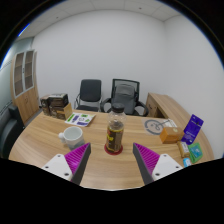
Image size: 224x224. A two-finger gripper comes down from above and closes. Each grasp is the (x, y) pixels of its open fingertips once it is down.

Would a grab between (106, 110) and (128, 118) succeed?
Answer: Yes

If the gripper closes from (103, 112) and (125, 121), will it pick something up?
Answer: No

